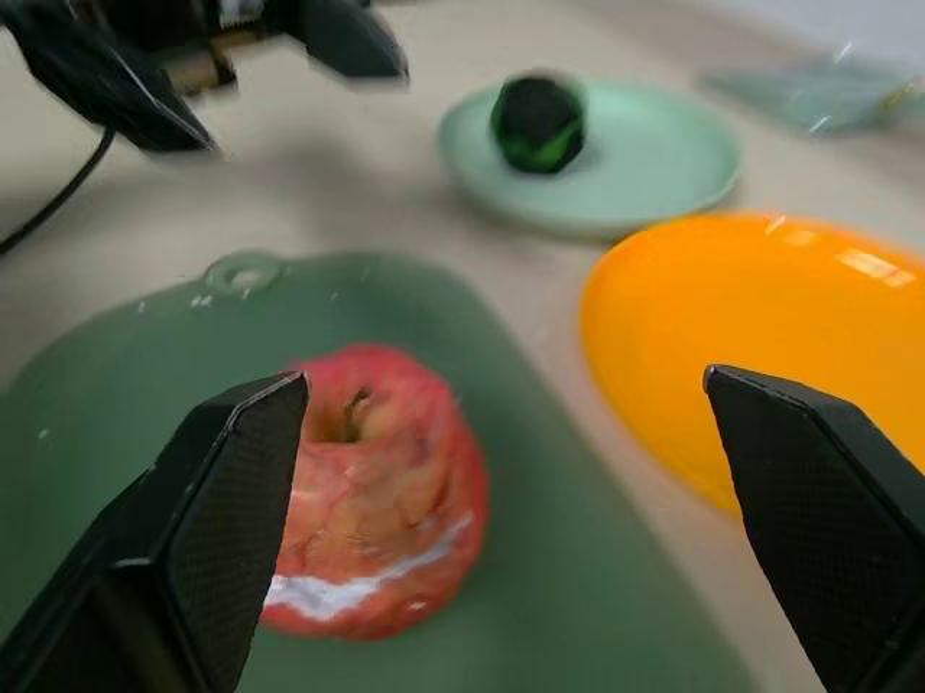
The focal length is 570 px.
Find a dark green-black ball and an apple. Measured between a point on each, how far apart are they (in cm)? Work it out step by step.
Dark green-black ball: pixel (538, 114), depth ≈ 34.7 cm
Apple: pixel (386, 516), depth ≈ 14.0 cm
Gap in the image plane ≈ 19.4 cm
Depth gap = 34.7 − 14.0 = 20.7 cm
Straight-line distance = √(gap in the image plane² + depth gap²) = √(19.4² + 20.7²) = 28.4 cm
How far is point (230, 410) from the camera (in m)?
0.075
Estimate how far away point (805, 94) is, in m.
0.451
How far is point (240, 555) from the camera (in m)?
0.071
